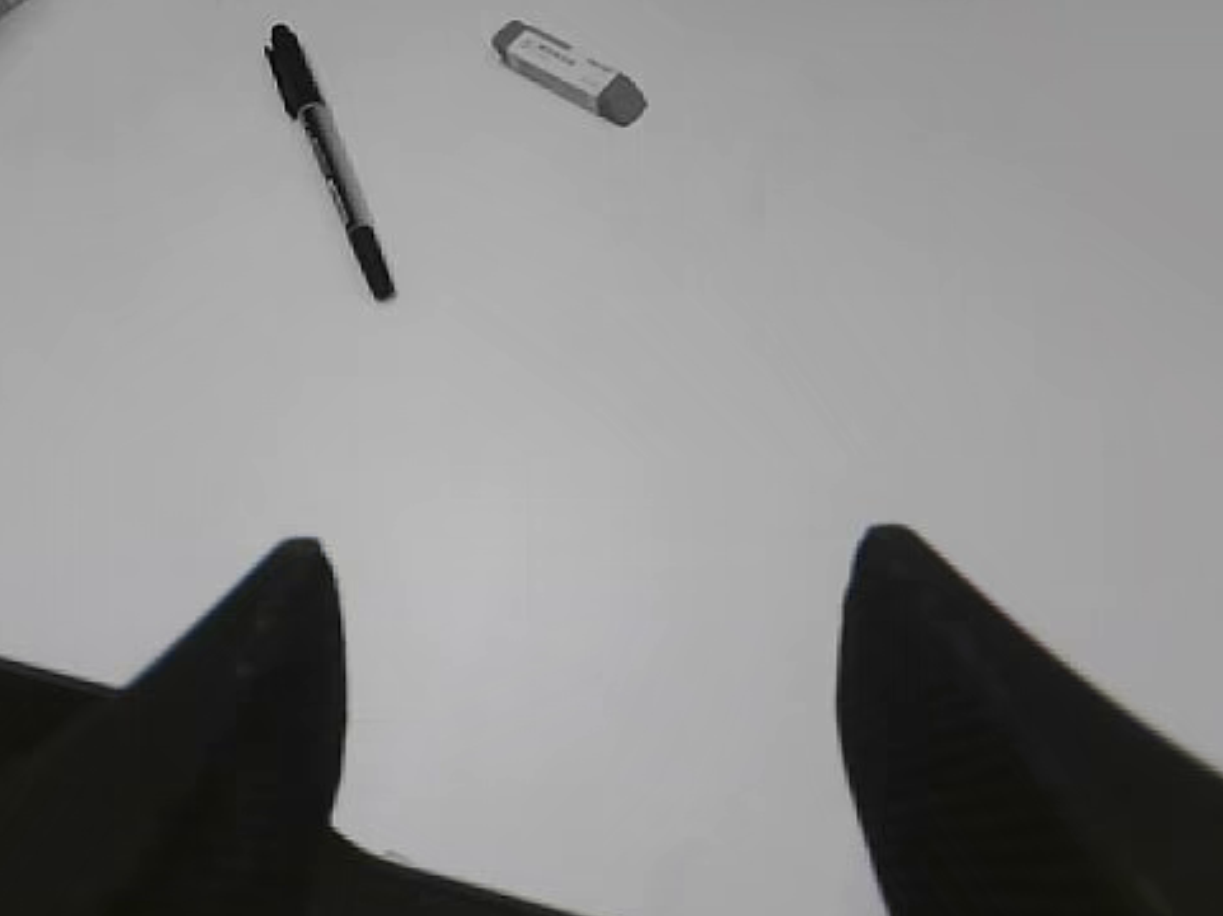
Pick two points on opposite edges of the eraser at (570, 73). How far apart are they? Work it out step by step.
True size ≈ 6.6 cm
Opposite edges: (496, 33), (641, 111)
Size in pixels = sqrt((641 - 496)^2 + (111 - 33)^2) = 165 px
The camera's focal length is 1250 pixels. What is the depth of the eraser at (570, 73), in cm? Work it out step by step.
Distance = focal length * true size / size in pixels = 1250 * 6.6 / 165 = 50.0 cm
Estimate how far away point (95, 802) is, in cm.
7.6
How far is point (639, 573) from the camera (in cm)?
36.5
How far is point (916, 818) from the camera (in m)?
0.100
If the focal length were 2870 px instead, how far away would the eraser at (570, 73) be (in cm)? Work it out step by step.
Distance = focal length * true size / size in pixels = 2870 * 6.6 / 165 = 114.8 cm
